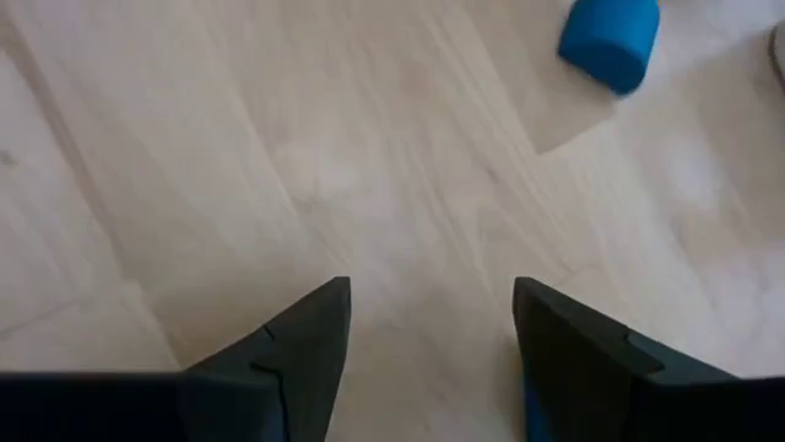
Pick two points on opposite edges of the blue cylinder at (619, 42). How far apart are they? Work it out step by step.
Real span ~ 3.4 cm
Opposite edges: (565, 28), (650, 50)
Apparent span = sqrt((650 - 565)**2 + (50 - 28)**2) = 88 px
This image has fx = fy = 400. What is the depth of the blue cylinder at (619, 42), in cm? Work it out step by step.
Depth = focal length * real span / apparent span = 400 * 3.4 / 88 = 15.5 cm
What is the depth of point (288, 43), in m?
0.133
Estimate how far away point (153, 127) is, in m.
0.116
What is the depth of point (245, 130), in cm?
12.3
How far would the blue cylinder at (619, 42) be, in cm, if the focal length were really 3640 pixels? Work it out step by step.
Depth = focal length * real span / apparent span = 3640 * 3.4 / 88 = 140.6 cm
